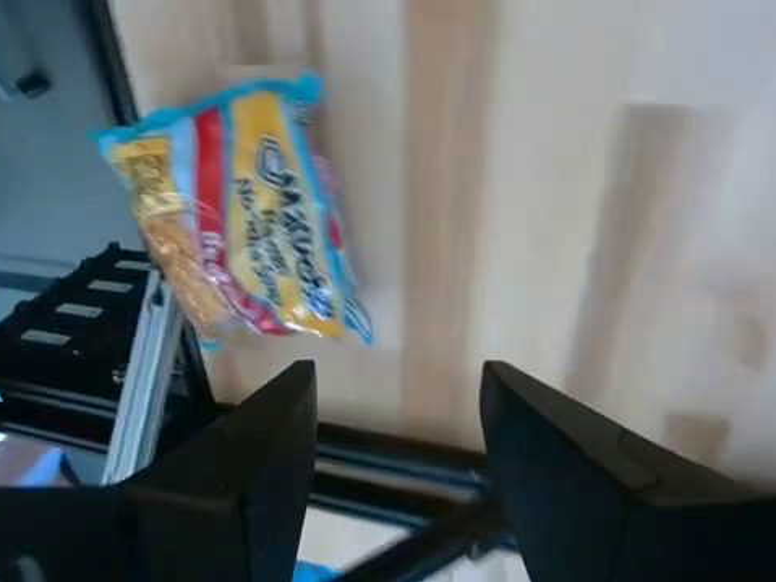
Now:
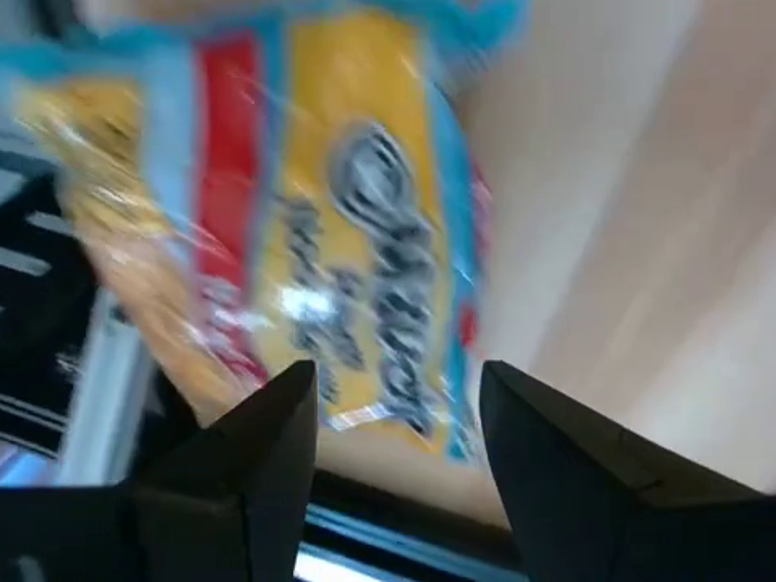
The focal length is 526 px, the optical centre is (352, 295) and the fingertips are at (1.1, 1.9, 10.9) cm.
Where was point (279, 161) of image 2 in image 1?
[233, 163]
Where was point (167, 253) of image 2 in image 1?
[184, 221]
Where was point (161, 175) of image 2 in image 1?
[180, 178]
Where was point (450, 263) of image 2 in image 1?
[310, 192]
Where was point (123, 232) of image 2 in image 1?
[161, 214]
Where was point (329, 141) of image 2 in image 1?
[254, 150]
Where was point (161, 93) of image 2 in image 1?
[178, 139]
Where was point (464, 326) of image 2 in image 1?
[331, 231]
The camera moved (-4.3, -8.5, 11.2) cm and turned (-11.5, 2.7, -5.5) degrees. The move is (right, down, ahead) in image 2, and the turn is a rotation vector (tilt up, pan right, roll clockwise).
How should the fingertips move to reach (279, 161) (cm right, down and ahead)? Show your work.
In image 1: (233, 163)
Lens distortion: small
With the camera's turn undone = (233, 163) rotated by (11.5, -2.7, 5.5) degrees = (216, 27)
Shift in y = 27 - 161 = -134 px
Pixels from centre = 27 - 295 = -268 px
Depth = (focal length · move down - pixels from centre · move ahead) / shift = (526 · (-8.5) - (-268) · 11.2) / (-134) = (-4471 - (-3001.6)) / (-134) = -1469.4 / (-134) = 11.0 cm
Right of the camera = (x - centre x) · depth / focal length = (279 - 352) · 11.0 / 526 = -1.5 cm
Down from the camera = (y - centre y) · depth / focal length = (161 - 295) · 11.0 / 526 = -2.8 cm
From the fingertips = (right, down, depth) - fingertips = (-1.5, -2.8, 11.0) - (1.1, 1.9, 10.9) = (-2.6, -4.7, 0.1) cm
Between the fingers? no
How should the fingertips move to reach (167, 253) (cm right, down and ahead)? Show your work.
In image 1: (184, 221)
Lens distortion: small
With the camera's turn undone = (184, 221) rotated by (11.5, -2.7, 5.5) degrees = (160, 88)
Shift in y = 88 - 253 = -165 px
Pixels from centre = 88 - 295 = -207 px
Depth = (focal length · move down - pixels from centre · move ahead) / shift = (526 · (-8.5) - (-207) · 11.2) / (-165) = (-4471 - (-2318.4)) / (-165) = -2152.6 / (-165) = 13.0 cm
Right of the camera = (x - centre x) · depth / focal length = (167 - 352) · 13.0 / 526 = -4.6 cm
Down from the camera = (y - centre y) · depth / focal length = (253 - 295) · 13.0 / 526 = -1.0 cm
From the fingertips = (right, down, depth) - fingertips = (-4.6, -1.0, 13.0) - (1.1, 1.9, 10.9) = (-5.7, -2.9, 2.1) cm
Between the fingers? no
